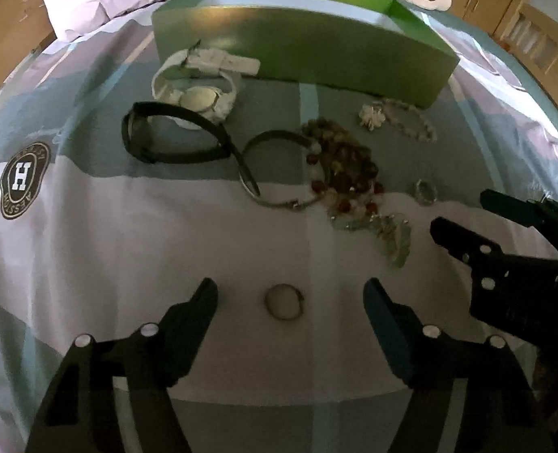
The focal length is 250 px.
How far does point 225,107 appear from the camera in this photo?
15.6 centimetres

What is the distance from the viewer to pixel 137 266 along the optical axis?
0.404 ft

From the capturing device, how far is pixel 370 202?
15.1 cm

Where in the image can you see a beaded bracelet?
[409,118]

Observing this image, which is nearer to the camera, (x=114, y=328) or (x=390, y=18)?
(x=114, y=328)

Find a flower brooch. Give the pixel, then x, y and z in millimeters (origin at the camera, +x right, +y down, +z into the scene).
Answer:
[371,115], at (74, -89, 176)

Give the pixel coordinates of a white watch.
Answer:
(199, 89)

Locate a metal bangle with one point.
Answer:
(276, 173)

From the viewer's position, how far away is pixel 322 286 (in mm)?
131

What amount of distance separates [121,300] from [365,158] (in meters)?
0.175

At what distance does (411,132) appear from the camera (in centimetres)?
18.7

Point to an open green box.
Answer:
(304, 53)

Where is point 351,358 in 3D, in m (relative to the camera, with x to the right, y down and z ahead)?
(0.038, 0.072, 0.116)

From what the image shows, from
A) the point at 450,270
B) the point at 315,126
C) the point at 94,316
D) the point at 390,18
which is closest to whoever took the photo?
the point at 94,316

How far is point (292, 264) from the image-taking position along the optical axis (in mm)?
134

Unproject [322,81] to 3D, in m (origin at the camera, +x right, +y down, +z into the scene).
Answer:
(0.038, -0.130, 0.194)

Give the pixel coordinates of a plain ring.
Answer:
[284,306]

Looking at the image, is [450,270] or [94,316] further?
[450,270]

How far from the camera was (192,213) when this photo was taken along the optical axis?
0.139 m

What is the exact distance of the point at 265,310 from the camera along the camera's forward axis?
12.3cm

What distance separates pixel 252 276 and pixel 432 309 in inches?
4.49

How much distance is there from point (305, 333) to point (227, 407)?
0.058 m

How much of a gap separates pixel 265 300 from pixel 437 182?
0.159 meters
